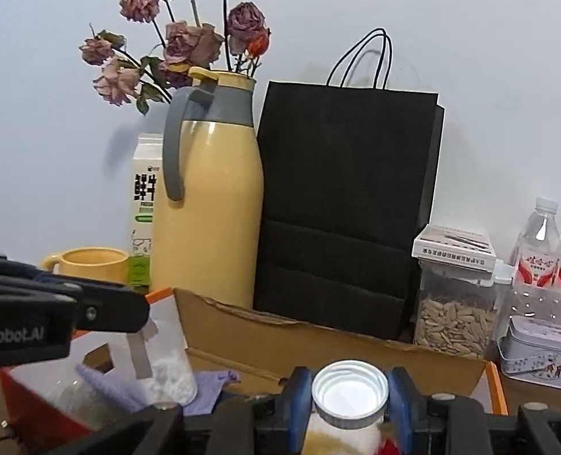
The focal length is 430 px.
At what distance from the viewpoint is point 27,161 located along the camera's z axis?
1075mm

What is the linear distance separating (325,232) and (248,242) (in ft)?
0.362

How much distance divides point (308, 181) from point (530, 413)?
513 mm

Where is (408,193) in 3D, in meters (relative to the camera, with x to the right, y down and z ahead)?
(0.154, -0.043, 0.503)

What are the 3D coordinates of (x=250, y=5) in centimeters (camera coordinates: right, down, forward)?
(-5.0, -29.7, 51.5)

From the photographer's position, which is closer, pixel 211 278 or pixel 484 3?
pixel 211 278

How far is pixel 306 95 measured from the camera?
1.885 feet

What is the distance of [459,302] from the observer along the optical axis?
1.555ft

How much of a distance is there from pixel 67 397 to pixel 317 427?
0.166m

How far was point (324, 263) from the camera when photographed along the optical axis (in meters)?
0.565

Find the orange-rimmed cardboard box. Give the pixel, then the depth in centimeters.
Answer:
[496, 388], 27.3 centimeters

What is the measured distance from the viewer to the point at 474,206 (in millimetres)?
576

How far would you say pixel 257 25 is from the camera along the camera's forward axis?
510mm

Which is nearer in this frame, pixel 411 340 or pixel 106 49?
pixel 411 340

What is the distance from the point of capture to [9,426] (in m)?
0.232

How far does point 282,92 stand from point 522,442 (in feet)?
1.883

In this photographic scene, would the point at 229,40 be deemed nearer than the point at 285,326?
No

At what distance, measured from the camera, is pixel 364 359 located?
1.206 feet
